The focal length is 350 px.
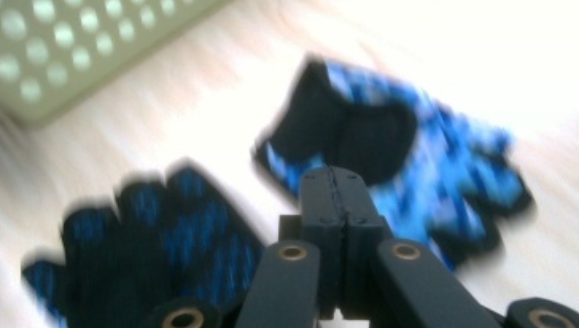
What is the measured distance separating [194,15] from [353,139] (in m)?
0.142

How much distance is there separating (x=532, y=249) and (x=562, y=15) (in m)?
0.169

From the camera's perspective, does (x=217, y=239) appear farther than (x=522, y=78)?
No

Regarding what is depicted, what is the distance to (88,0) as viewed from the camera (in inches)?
6.95

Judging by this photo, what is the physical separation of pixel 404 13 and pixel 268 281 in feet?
0.739

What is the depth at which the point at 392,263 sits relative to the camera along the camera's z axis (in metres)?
0.066

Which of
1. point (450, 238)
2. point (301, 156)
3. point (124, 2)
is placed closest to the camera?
point (450, 238)

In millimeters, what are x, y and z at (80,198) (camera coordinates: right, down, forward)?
(-105, 17, 174)

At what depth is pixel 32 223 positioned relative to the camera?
16.9 centimetres

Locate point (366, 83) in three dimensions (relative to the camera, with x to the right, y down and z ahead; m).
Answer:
(0.040, -0.042, 0.180)

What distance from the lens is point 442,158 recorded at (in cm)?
16.0

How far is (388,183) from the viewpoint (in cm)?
15.7

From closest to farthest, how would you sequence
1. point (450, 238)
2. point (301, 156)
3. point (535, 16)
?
point (450, 238) < point (301, 156) < point (535, 16)

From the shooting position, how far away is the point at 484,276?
0.475 feet

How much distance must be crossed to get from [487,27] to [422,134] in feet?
0.365

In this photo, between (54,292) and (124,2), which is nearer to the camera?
(54,292)

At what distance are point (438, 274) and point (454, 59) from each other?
0.603 ft

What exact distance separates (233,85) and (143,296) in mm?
125

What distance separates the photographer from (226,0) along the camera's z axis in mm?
245

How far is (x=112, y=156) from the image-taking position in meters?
0.186

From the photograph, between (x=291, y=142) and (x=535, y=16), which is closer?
(x=291, y=142)

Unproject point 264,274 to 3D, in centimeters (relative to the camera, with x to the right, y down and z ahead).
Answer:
(-0.4, 2.0, 6.3)

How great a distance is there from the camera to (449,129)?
0.166m
